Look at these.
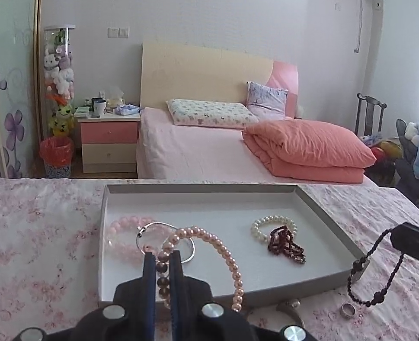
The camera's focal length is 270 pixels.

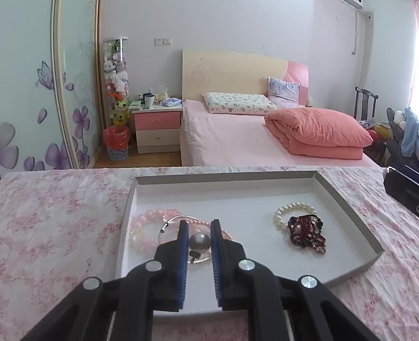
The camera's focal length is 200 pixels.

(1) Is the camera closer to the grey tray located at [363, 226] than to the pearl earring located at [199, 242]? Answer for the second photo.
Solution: No.
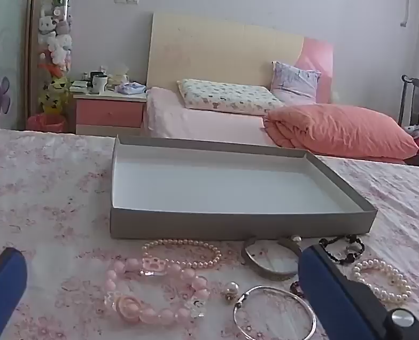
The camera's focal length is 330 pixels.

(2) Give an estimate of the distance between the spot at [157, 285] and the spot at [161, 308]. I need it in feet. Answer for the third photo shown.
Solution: 0.1ft.
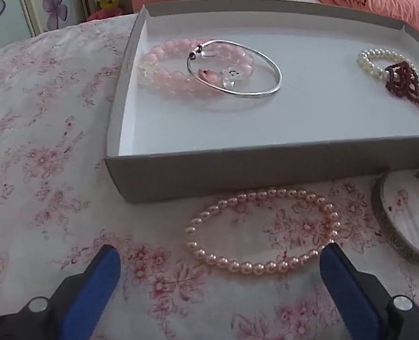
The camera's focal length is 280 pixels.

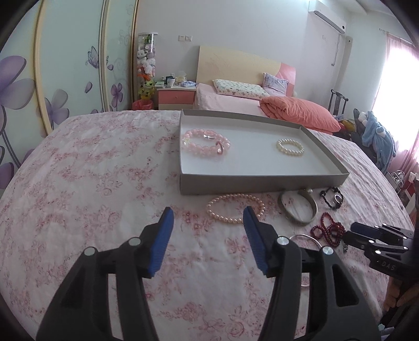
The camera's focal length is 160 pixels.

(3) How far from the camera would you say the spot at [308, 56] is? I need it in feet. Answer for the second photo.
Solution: 6.7ft.
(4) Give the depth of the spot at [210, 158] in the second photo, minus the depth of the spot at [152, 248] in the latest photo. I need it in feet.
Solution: 3.3ft.
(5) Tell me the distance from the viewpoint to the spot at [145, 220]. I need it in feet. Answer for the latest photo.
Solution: 0.5ft.
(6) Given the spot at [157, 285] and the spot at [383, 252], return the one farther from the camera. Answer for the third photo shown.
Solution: The spot at [383, 252].
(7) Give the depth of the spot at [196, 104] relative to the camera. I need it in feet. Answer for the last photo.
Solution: 5.3ft.
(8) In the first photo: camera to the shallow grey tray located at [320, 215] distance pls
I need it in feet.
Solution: 1.3ft.
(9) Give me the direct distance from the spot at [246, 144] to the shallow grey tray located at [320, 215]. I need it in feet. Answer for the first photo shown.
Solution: 4.3ft.
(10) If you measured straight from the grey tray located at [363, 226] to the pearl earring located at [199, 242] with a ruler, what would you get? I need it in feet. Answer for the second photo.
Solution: 0.9ft.
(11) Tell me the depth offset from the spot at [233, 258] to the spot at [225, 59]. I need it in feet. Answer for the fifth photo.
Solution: 5.2ft.
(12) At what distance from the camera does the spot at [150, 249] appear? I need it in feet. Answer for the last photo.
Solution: 0.2ft.
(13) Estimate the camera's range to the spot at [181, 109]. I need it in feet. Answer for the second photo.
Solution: 6.0ft.
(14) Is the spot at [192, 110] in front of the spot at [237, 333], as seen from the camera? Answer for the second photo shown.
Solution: No.
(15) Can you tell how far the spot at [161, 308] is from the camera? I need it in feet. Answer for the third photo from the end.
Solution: 0.8ft.
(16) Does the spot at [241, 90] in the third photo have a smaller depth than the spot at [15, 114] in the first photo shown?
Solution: No.
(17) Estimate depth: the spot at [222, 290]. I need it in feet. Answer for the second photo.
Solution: 0.2ft.
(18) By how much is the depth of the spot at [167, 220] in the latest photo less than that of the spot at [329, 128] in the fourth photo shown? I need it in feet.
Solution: 0.2ft.
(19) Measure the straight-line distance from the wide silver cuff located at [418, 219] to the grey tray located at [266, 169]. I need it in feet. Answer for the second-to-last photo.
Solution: 0.3ft.
